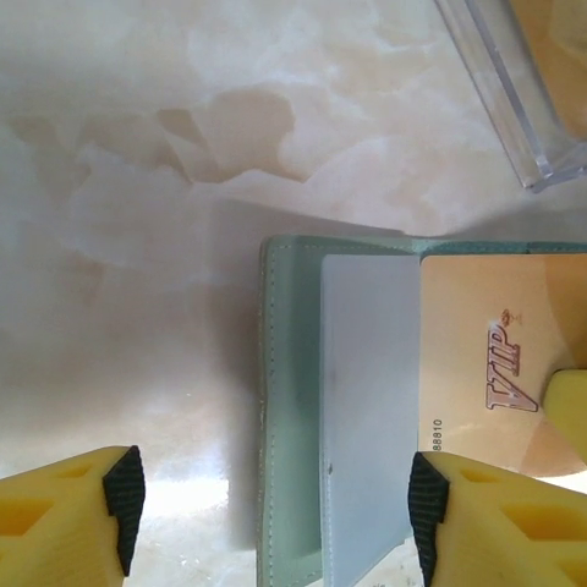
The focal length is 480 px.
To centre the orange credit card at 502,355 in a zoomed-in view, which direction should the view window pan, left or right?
right
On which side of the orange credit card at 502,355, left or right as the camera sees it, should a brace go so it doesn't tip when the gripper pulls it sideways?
left
